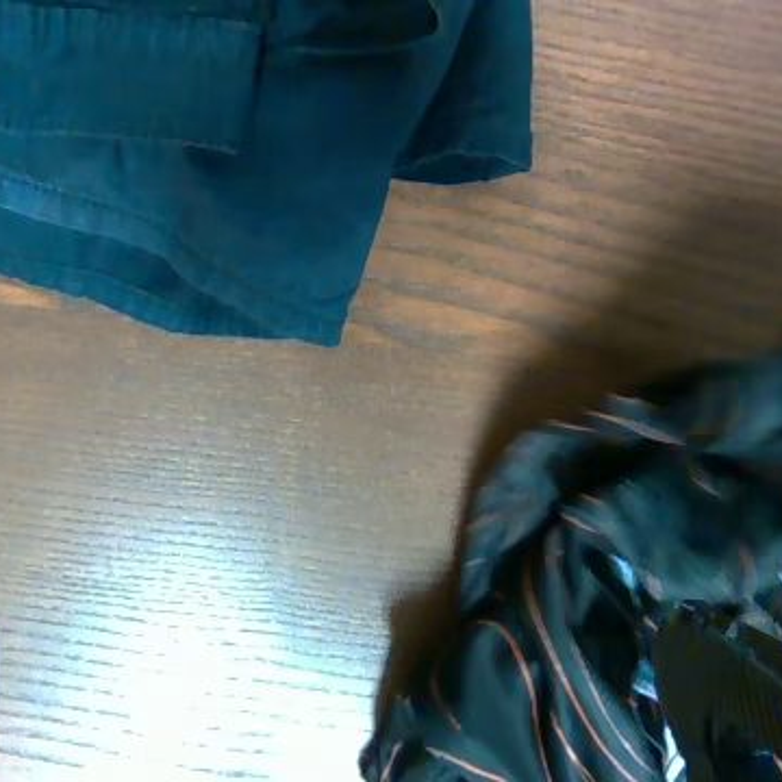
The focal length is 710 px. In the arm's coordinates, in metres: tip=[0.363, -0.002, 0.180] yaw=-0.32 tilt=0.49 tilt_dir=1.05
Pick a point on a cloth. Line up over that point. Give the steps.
Cloth: at (140, 150)
Where the gripper would land: (275, 486)
Offset right in the picture ≈ -0.049 m
Offset up in the picture ≈ 0.121 m
Picture right, in the arm's axes = (cos(yaw), sin(yaw)) = (cos(-0.32), sin(-0.32)) = (0.949, -0.315)
Picture up, in the arm's axes = (-sin(yaw), cos(yaw)) = (0.315, 0.949)
Move = offset right · picture right + offset up · picture up = -0.049 · (0.949, -0.315) + 0.121 · (0.315, 0.949) = (-0.008, 0.130) m
Target = tip + move = (0.363, -0.002) + (-0.008, 0.130) = (0.355, 0.128) m
Distance to move = √((-0.008)² + 0.130²) = 0.130 m
Lined up to begin with (within 0.02 m)? 0.130 ≥ 0.02, so no
